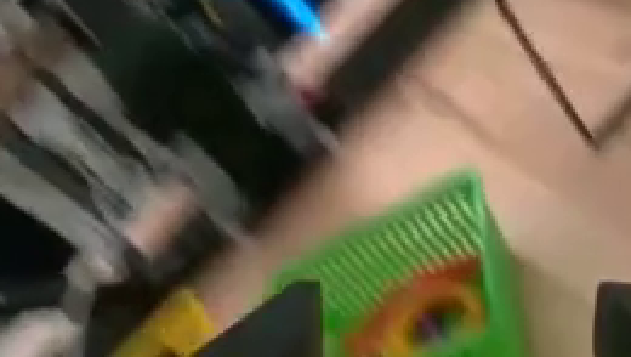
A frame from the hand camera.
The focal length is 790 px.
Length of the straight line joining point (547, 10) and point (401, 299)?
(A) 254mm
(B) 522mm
A
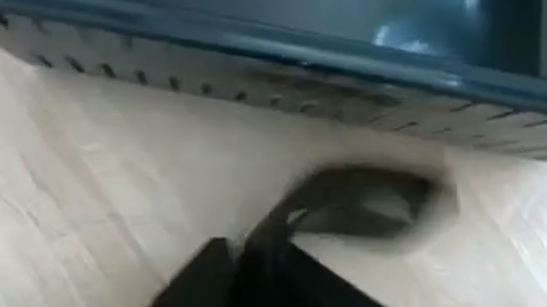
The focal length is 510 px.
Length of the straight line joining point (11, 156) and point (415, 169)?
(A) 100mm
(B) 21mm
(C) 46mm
A
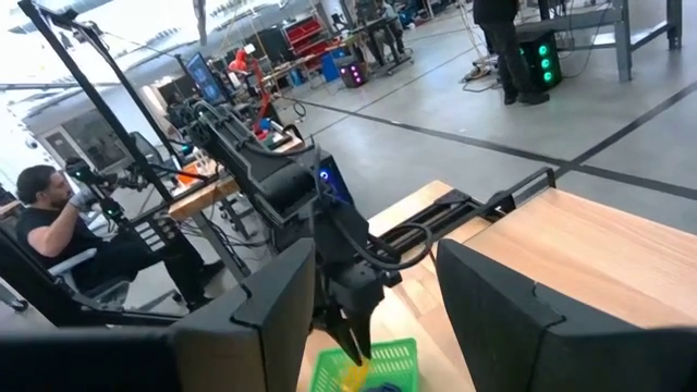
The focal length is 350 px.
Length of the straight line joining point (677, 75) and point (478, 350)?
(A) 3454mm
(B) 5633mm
A
